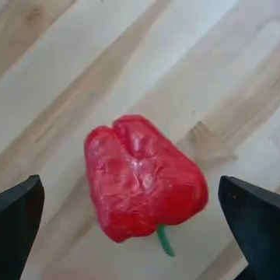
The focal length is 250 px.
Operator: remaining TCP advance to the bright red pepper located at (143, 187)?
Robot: 1.6 centimetres
